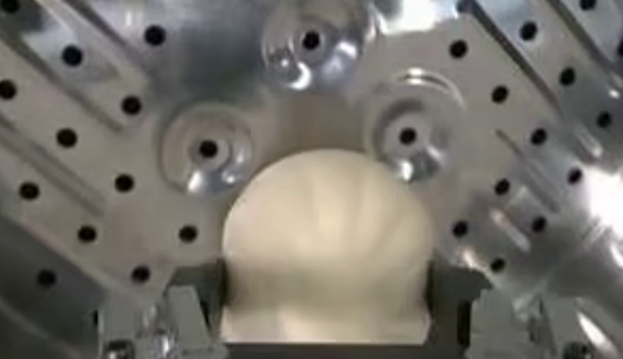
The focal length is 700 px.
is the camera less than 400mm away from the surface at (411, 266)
Yes.

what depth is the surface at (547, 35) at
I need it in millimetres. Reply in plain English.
The distance between the lens and the surface at (547, 35) is 251mm.

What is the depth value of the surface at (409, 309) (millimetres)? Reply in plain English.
The z-distance from the camera to the surface at (409, 309) is 229mm.

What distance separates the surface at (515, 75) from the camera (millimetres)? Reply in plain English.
The estimated depth of the surface at (515, 75) from the camera is 254mm.

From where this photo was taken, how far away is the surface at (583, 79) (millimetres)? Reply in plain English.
The surface at (583, 79) sits 256mm from the camera.

